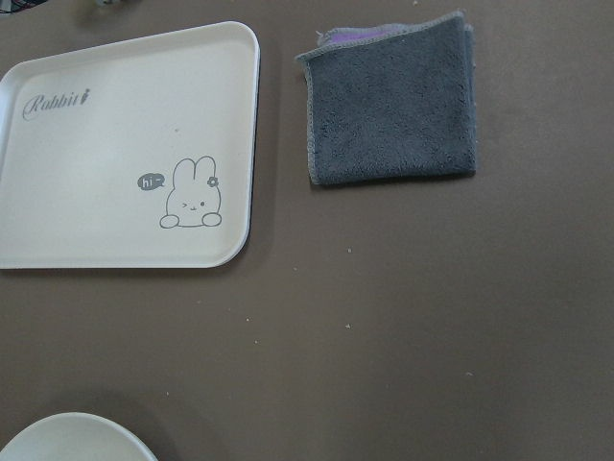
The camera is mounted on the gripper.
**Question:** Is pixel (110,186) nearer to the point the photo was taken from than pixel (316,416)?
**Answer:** no

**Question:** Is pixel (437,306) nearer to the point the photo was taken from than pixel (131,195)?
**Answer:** yes

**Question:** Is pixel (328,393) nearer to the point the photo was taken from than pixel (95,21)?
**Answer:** yes

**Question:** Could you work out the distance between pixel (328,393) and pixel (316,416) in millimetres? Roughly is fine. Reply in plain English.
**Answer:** About 18 mm, straight-line.

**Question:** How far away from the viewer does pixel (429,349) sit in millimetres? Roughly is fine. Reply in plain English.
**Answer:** The camera is 301 mm from pixel (429,349).

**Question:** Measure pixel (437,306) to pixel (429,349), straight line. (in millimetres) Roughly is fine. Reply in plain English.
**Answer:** Approximately 29 mm.

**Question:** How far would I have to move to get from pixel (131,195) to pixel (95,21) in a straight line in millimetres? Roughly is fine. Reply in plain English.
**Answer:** About 209 mm.

